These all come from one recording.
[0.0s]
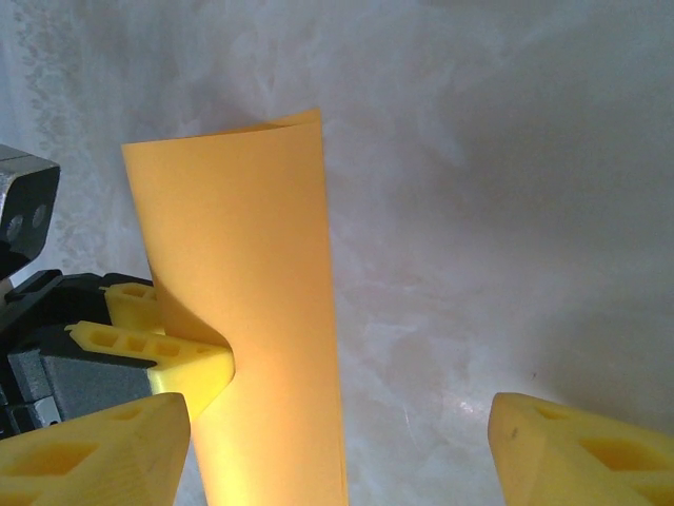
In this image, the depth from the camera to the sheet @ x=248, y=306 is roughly 168 millimeters.
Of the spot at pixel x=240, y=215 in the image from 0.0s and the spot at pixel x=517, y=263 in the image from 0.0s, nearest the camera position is the spot at pixel x=517, y=263 in the image from 0.0s.
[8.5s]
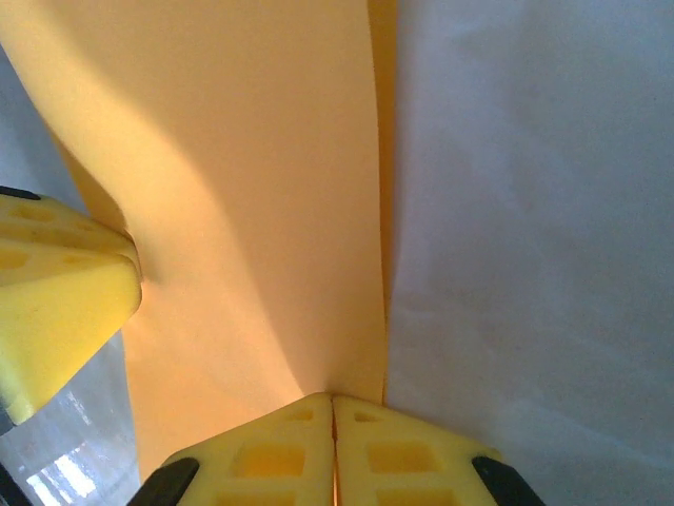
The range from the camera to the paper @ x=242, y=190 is 86 millimeters.
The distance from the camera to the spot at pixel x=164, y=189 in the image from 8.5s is 101 millimeters.
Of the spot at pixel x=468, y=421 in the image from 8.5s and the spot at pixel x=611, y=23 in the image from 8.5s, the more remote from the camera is the spot at pixel x=468, y=421 in the image from 8.5s.
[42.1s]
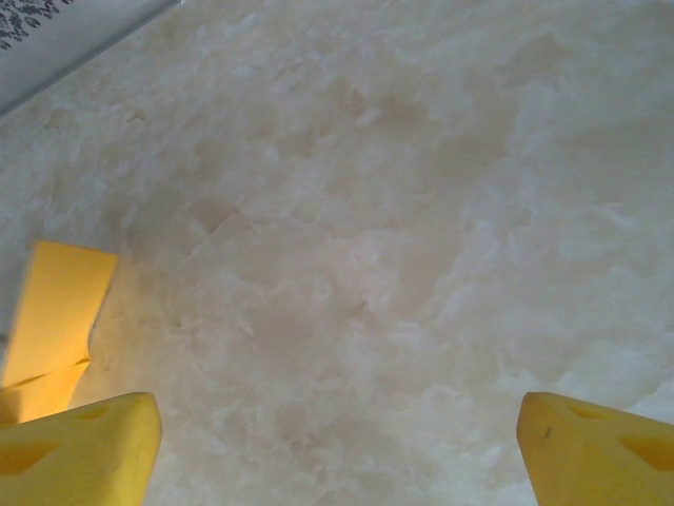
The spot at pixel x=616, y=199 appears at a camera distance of 205 millimeters.
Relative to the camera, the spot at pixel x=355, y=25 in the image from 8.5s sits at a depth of 62 millimeters.
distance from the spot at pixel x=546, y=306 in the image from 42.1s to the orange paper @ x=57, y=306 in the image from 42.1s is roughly 351 millimeters
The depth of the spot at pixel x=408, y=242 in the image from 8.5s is 70 millimeters.
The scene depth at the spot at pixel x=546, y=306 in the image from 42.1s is 209 millimeters.
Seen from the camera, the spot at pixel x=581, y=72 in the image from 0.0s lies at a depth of 83 millimeters.
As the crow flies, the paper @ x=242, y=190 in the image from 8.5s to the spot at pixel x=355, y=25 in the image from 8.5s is 39 millimeters.
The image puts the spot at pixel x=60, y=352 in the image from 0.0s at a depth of 145 millimeters.
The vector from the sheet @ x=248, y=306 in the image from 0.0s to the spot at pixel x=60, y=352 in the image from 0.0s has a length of 67 millimeters.
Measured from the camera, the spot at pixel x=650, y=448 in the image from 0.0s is 66 millimeters away.
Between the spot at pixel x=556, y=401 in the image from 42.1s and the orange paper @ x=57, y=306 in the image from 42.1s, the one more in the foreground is the spot at pixel x=556, y=401 in the image from 42.1s.
